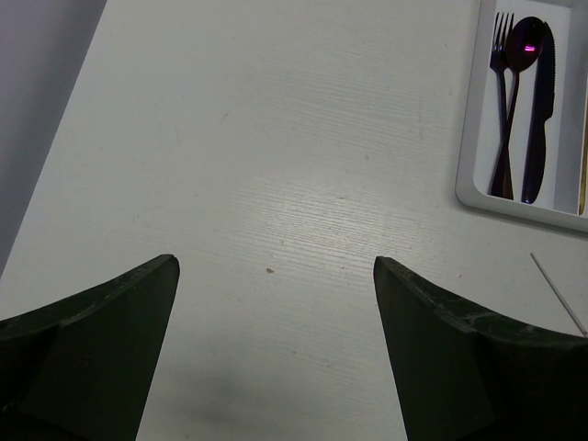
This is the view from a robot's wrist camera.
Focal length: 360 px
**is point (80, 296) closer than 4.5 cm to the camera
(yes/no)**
No

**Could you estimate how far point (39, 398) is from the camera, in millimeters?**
70 mm

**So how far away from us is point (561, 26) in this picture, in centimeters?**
40.4 cm

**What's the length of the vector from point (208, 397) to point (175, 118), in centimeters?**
27.8 cm

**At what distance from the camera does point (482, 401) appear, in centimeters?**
6.7 cm

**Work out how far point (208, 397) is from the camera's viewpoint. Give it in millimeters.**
327 mm

